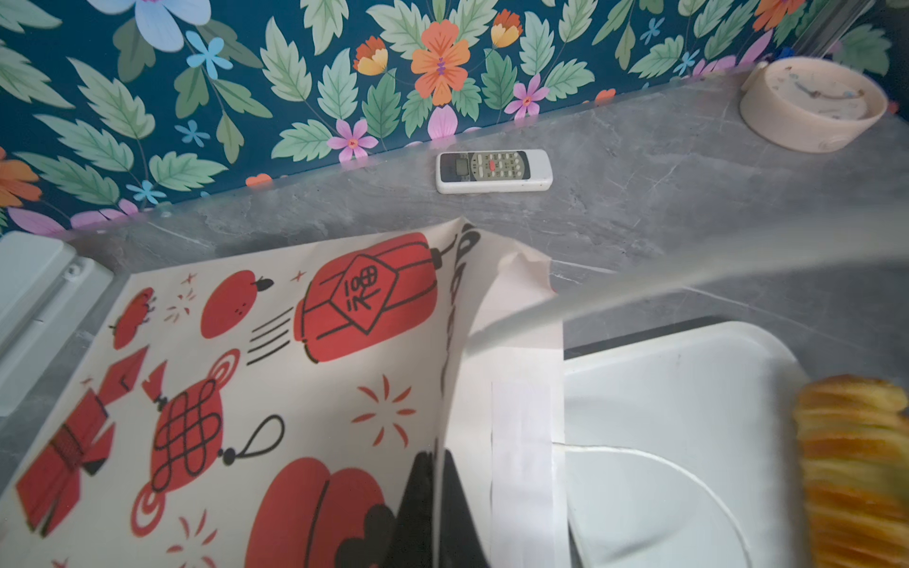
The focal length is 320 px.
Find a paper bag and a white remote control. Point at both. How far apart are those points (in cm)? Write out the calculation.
Paper bag: pixel (270, 397), depth ≈ 14.7 cm
White remote control: pixel (490, 170), depth ≈ 36.5 cm
Offset in the image plane ≈ 22.2 cm
Depth offset = 36.5 − 14.7 = 21.8 cm
Distance = √(offset in the image plane² + depth offset²) = √(22.2² + 21.8²) = 31.1 cm
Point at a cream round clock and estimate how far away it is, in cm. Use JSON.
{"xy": [809, 105], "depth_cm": 37.6}
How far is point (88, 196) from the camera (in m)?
0.37
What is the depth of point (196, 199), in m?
0.40
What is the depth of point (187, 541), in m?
0.14
